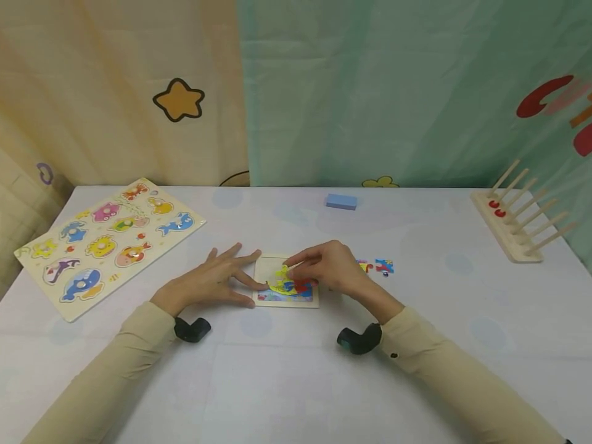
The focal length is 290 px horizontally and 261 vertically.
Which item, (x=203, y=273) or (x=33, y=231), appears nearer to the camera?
(x=203, y=273)

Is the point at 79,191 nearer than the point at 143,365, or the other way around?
the point at 143,365

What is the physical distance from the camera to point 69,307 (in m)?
0.433

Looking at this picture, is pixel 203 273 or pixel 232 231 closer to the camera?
pixel 203 273

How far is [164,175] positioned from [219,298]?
14.90 inches

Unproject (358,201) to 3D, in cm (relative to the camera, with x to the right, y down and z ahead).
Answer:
(13.0, -4.7, 62.6)

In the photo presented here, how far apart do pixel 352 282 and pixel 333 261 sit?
0.042 meters

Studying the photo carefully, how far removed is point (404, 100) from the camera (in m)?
0.512

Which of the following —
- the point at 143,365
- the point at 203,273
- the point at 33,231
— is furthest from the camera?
the point at 33,231

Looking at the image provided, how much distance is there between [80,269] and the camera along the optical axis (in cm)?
47.7

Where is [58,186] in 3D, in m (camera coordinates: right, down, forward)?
(-0.578, -0.097, 0.640)

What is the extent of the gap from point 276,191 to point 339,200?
14.2 centimetres

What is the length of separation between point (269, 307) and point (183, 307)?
14.2 cm

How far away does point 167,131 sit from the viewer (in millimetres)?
538

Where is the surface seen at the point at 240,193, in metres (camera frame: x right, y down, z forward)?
(-0.126, -0.070, 0.635)

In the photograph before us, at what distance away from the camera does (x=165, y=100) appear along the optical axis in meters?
0.465

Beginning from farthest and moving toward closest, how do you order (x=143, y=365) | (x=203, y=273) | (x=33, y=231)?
(x=33, y=231), (x=203, y=273), (x=143, y=365)

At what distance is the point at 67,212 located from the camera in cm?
55.6

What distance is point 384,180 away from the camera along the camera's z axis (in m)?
0.675

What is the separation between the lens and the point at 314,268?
0.432 metres

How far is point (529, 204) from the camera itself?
0.588 metres

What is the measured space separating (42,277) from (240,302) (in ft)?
1.188

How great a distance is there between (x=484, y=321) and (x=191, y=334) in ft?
1.458
